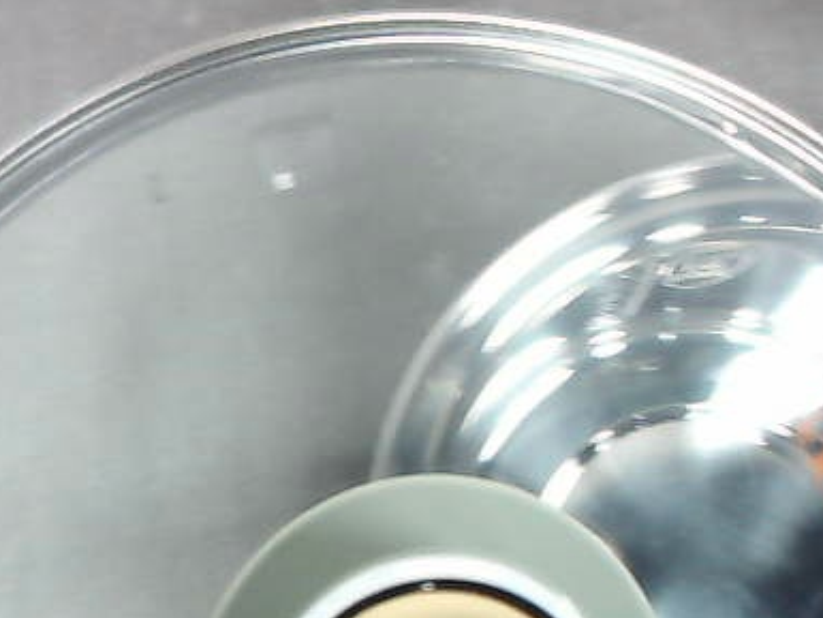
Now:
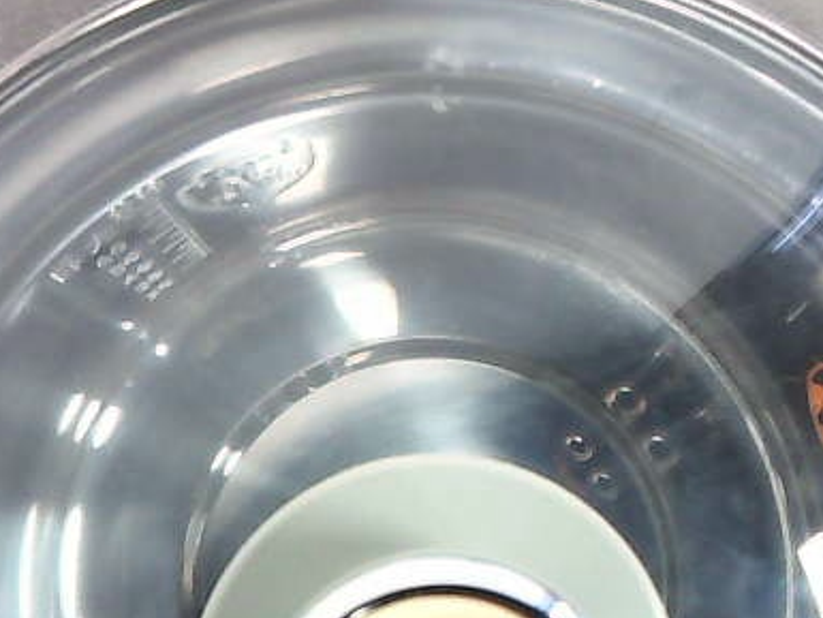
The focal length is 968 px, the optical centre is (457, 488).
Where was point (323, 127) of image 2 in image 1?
[775, 233]
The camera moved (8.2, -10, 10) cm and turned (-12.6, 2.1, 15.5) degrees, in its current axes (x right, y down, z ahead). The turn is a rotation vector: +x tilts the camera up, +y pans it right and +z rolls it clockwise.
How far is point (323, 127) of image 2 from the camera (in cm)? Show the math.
Same point in image 1: (775, 233)
Lens distortion: small
With the camera's turn undone = (775, 233) rotated by (12.6, -2.1, -15.5) degrees = (649, -87)
Parallax in x = 649 - 323 = 326 px
Pixels from centre = 649 - 457 = 192 px
Depth = (focal length · move right - pixels from centre · move ahead) / parallax = (968 · 8.2 - 192 · 10) / 326 = (7937.6 - 1920) / 326 = 6017.6 / 326 = 18.5 cm
